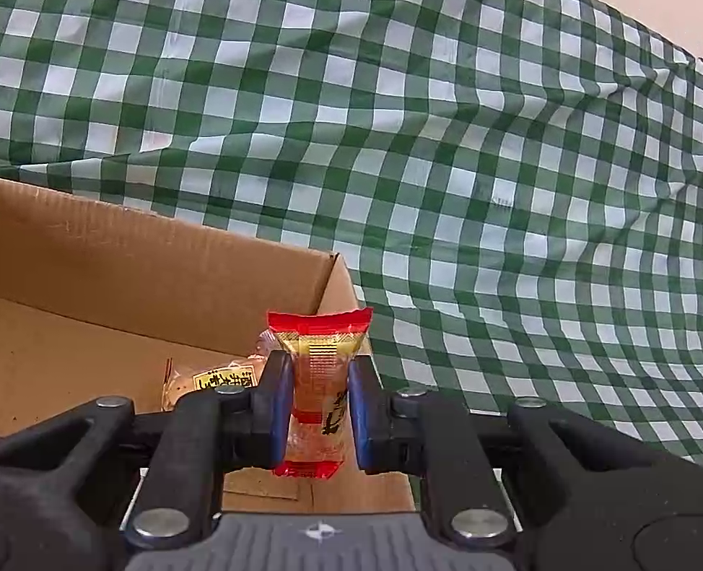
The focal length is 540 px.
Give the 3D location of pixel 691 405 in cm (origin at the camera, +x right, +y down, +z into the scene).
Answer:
(43.8, 16.3, 58.4)

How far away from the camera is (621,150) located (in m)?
0.671

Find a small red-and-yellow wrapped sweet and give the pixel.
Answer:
[319, 392]

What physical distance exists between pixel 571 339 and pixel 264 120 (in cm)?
45.6

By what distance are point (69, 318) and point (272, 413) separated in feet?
1.113

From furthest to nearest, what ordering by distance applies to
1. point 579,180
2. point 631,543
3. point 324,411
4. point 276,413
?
point 579,180 → point 324,411 → point 276,413 → point 631,543

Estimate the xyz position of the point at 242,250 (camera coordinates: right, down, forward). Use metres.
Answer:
(-0.074, -0.024, 0.360)

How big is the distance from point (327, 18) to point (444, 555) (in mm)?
582

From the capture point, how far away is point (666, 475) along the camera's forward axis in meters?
0.064

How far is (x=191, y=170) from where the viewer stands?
54.4 centimetres

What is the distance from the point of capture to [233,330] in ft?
1.290

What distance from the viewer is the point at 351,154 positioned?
57.8cm

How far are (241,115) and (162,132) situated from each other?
8.7cm

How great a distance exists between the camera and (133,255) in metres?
0.352

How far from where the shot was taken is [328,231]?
0.617 meters

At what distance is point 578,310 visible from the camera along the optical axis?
0.677 metres

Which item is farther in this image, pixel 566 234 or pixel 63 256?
pixel 566 234

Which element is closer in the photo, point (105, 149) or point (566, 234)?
point (105, 149)
